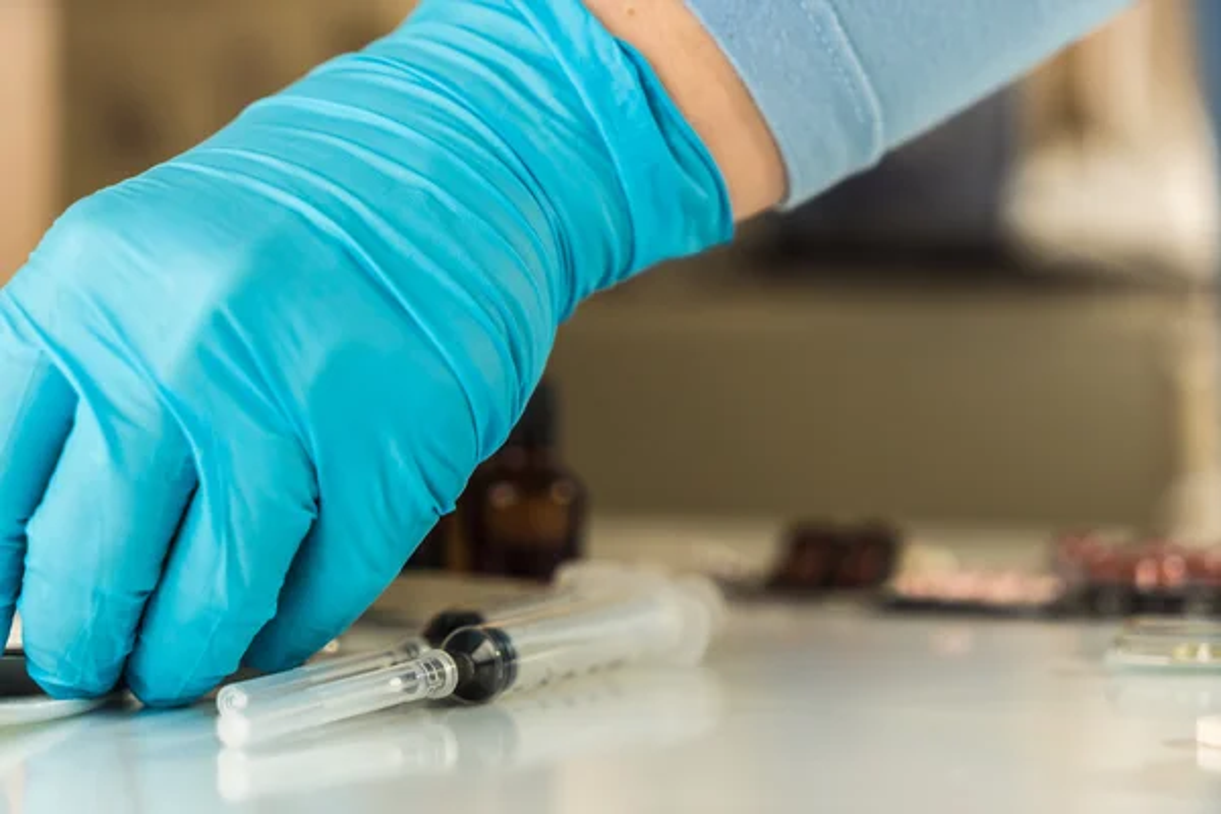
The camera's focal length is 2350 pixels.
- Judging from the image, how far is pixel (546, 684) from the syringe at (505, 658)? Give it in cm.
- Best guess: 2 cm.
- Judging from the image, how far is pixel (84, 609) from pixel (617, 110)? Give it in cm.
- Best guess: 12 cm.
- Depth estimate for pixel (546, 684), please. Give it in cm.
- 39 cm from the camera.
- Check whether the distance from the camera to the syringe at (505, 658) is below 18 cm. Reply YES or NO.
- NO
